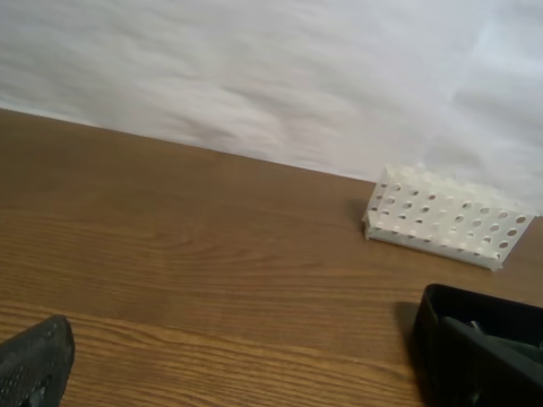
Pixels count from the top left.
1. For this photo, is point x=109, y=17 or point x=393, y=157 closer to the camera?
Point x=109, y=17
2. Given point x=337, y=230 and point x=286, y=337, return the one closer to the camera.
Point x=286, y=337
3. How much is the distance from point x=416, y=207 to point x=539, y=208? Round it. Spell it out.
Thirty-seven centimetres
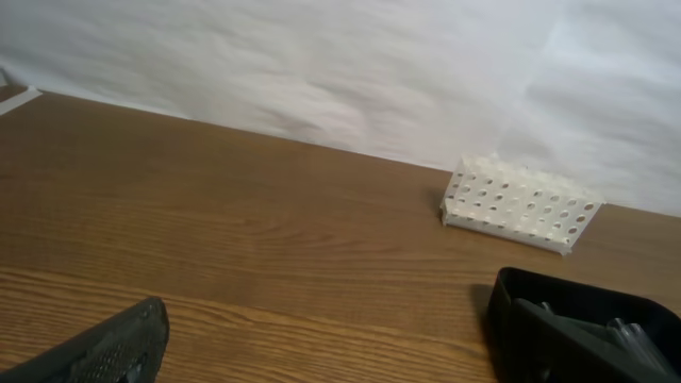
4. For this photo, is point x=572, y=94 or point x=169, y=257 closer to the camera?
Point x=169, y=257
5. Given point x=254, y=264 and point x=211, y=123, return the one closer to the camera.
Point x=254, y=264
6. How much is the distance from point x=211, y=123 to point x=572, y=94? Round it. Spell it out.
Sixty-three centimetres
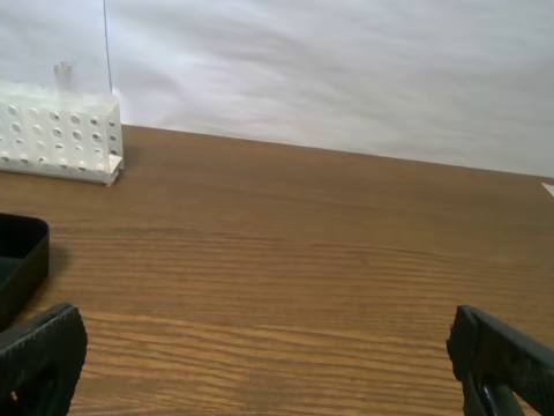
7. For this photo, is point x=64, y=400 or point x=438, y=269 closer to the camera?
Point x=64, y=400
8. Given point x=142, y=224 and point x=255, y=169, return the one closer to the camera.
Point x=142, y=224
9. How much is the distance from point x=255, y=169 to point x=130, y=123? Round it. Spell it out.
Twenty-three centimetres
